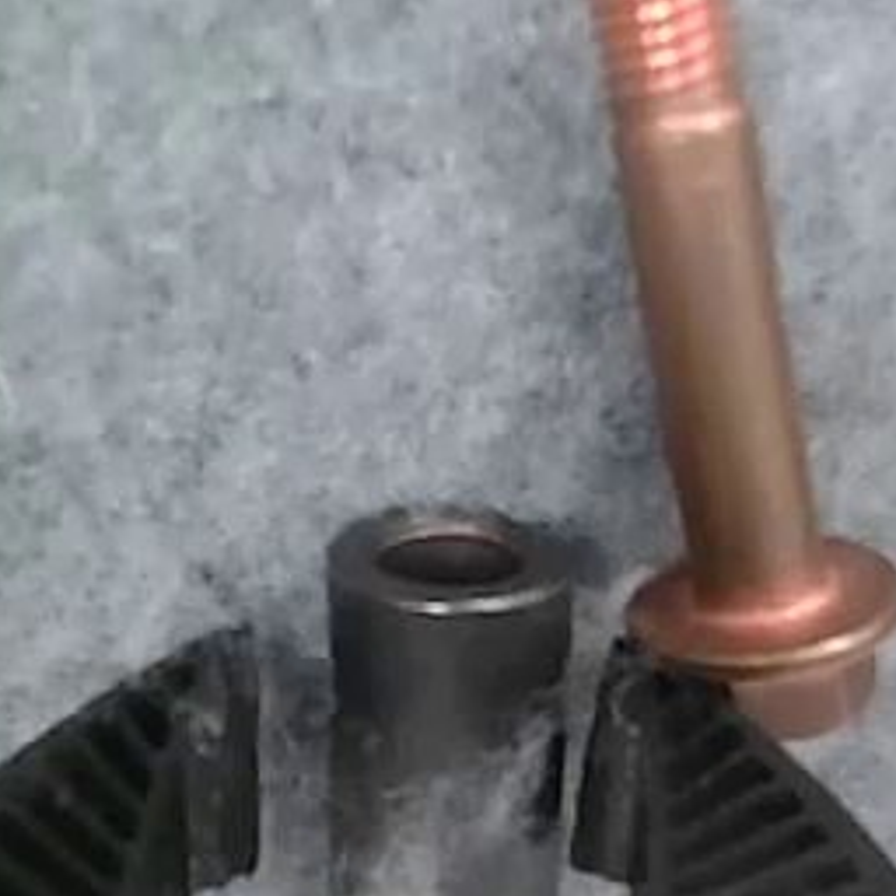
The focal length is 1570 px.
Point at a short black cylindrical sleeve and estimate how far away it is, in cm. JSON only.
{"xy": [449, 729], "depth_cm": 11.2}
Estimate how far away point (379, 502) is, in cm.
12.7
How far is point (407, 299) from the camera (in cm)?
12.2
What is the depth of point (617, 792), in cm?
11.3
